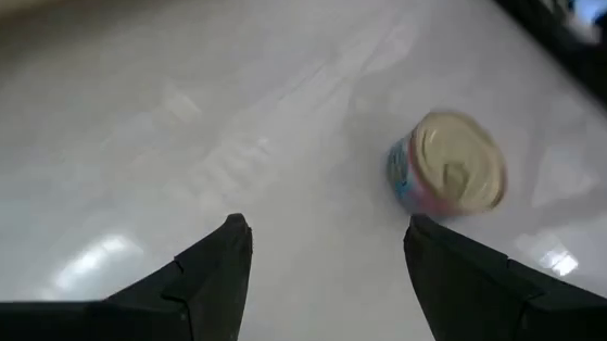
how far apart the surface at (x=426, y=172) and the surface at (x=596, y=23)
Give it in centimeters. 39.3
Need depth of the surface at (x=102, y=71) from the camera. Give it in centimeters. 24.3
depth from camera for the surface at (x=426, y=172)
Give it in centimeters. 26.1
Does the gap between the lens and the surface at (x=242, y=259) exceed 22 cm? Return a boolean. False
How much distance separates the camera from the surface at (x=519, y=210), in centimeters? 34.2
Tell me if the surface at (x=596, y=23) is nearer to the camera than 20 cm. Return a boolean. False
